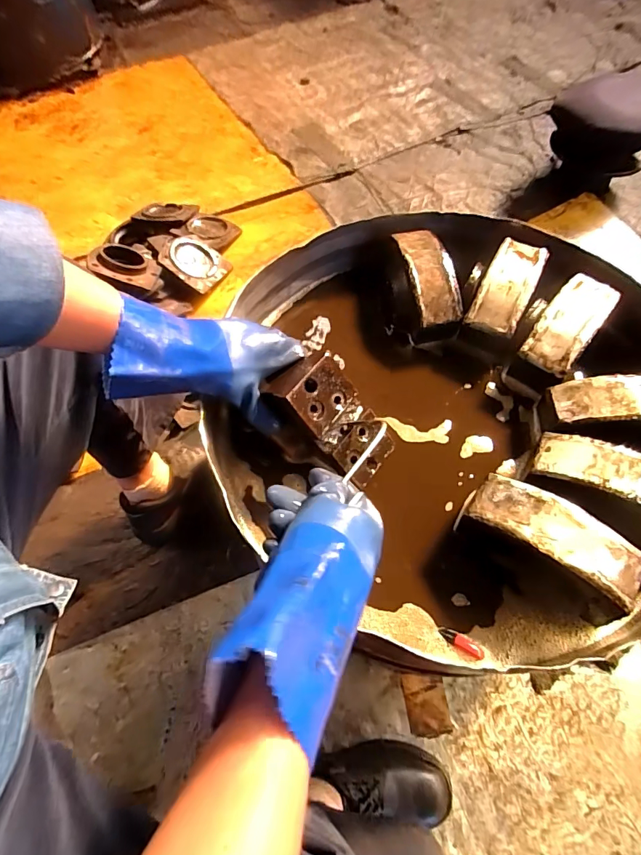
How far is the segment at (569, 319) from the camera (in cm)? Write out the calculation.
Edges: (598, 281), (538, 367)
Actual size across the line of sight ≈ 12.7 cm
Apparent size = √((598 - 538)² + (367 - 281)²) = 105 px
Focal length ≈ 440 px
Depth = focal length · actual size / apparent size = 440 · 12.7 / 105 = 53.2 cm
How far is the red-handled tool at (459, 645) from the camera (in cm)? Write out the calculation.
Edges: (438, 628), (484, 657)
Actual size across the line of sight ≈ 5.2 cm
Apparent size = √((484 - 438)² + (657 - 628)²) = 54 px
Depth = focal length · actual size / apparent size = 440 · 5.2 / 54 = 42.4 cm
